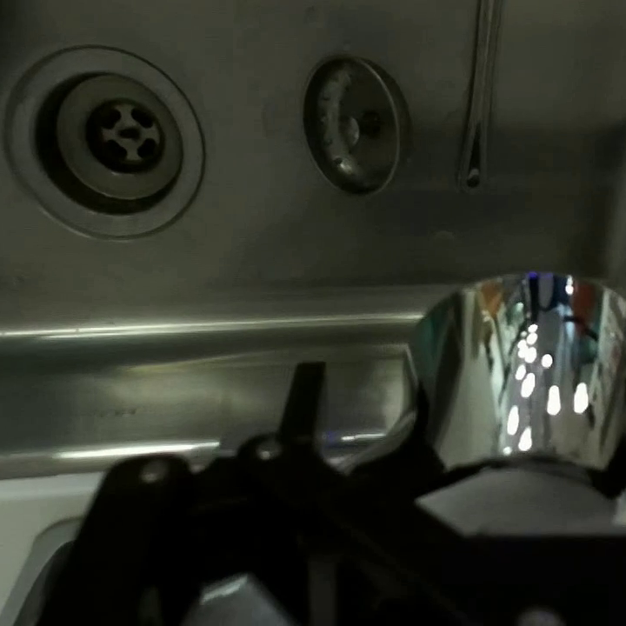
Input: I'd like to know the width of the drain near (103, 136). (Unit: metres) Number only.
Output: 0.112
Input: From this vantage point, how far off is the drain near (103, 136)? (Unit: metres) Number only.
Output: 0.389
